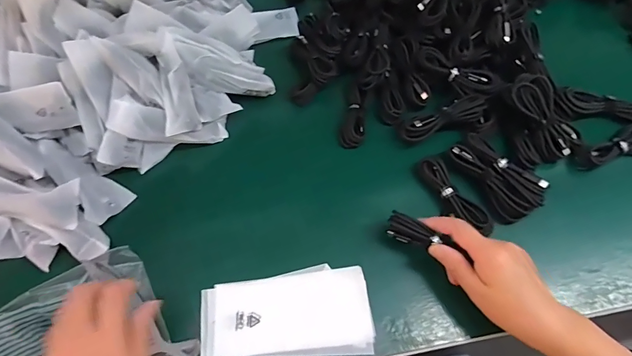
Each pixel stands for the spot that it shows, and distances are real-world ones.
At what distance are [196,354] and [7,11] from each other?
1.635 ft

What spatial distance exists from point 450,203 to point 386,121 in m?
0.14

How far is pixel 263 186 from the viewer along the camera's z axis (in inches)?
21.30

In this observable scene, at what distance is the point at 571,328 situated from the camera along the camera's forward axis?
339mm

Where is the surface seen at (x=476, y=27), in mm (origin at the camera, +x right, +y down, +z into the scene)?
(222, -211, 517)

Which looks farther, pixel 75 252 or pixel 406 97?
pixel 406 97

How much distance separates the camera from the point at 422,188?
19.04 inches

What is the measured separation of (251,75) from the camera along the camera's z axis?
50.1 centimetres

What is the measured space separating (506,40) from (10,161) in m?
0.66

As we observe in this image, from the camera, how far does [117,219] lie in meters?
0.45

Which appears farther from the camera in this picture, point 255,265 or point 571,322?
point 255,265

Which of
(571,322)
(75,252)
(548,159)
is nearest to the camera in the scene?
(571,322)

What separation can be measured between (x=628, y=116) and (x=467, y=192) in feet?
0.81

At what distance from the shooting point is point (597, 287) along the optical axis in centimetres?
41.8

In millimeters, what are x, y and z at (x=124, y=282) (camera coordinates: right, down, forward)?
(-175, 94, 324)

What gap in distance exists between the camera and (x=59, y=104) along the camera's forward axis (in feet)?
1.36

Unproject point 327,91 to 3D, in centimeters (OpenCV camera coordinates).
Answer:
(1.5, -13.2, 54.9)

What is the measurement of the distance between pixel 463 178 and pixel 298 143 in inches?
8.82

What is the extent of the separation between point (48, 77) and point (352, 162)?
41.9 cm

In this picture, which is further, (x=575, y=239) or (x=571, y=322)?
(x=575, y=239)

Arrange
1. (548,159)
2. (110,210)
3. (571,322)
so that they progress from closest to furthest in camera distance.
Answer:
(571,322)
(110,210)
(548,159)

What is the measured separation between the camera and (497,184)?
0.45m

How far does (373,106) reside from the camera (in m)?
0.52
